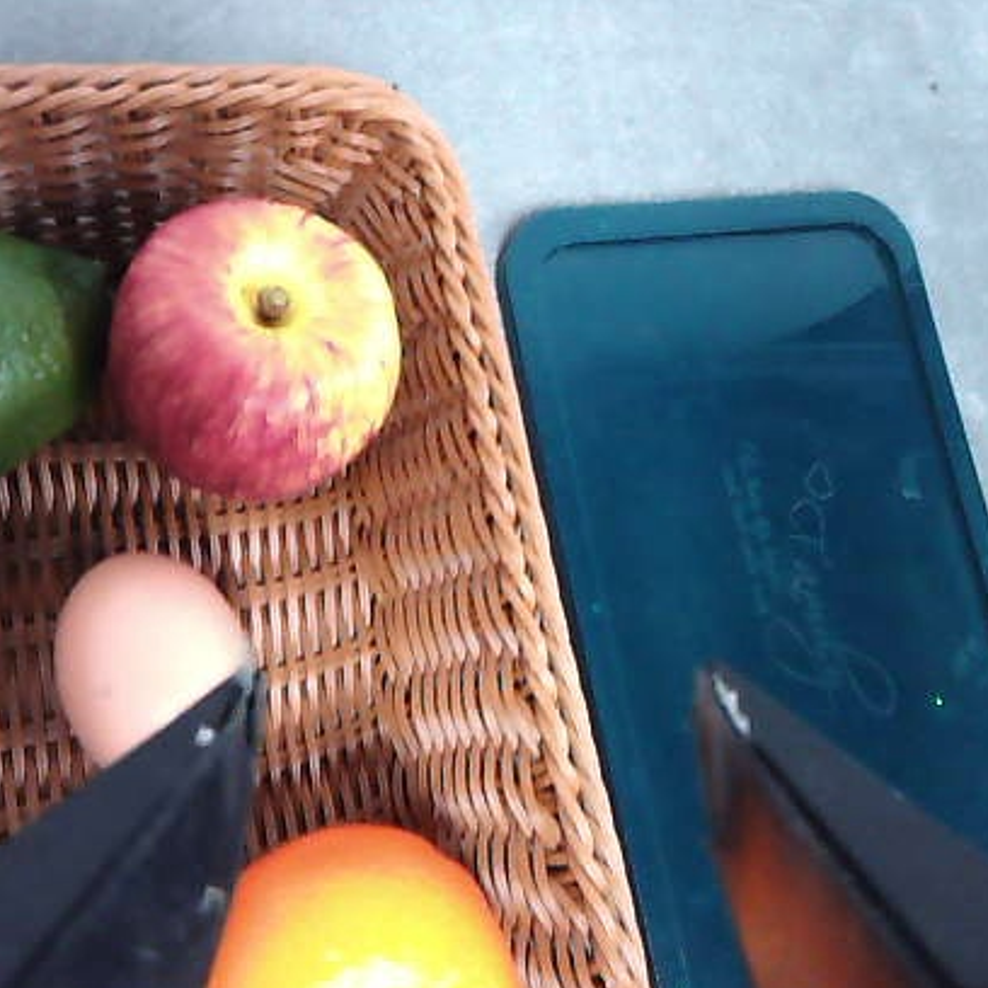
(1) Width across the red-yellow apple, please. Give it in metres. Format: JSON
Solution: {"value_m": 0.065}
(2) How far away does the egg sit from the point where this was shot (metres)? Format: JSON
Solution: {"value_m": 0.255}
(3) In this picture, how far from the camera is the red-yellow apple (metres)? Format: JSON
Solution: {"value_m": 0.252}
